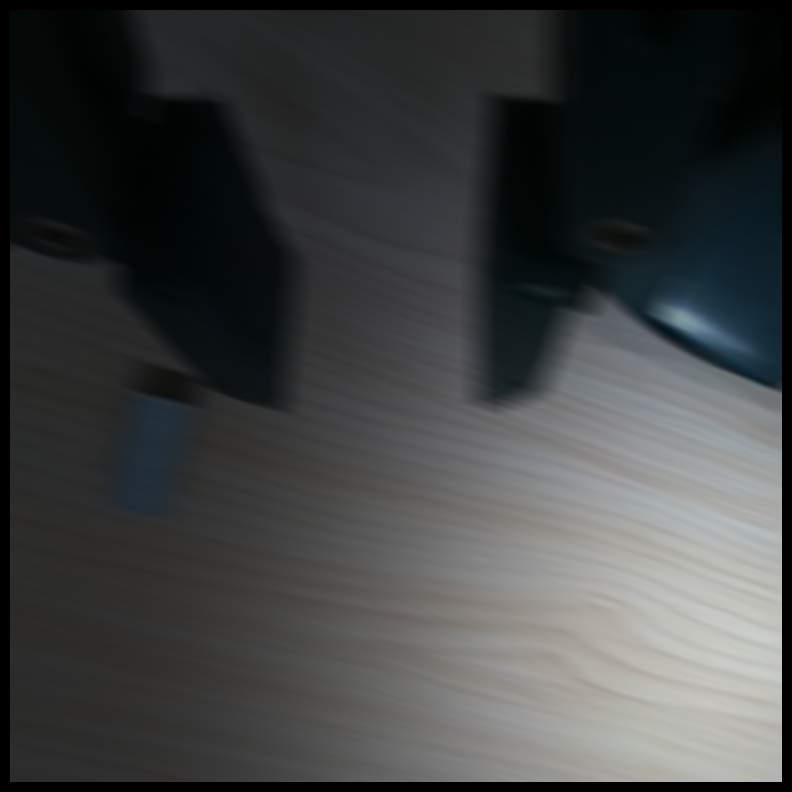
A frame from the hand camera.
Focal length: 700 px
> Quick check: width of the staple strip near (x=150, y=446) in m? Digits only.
0.013
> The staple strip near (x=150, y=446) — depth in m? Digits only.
0.160
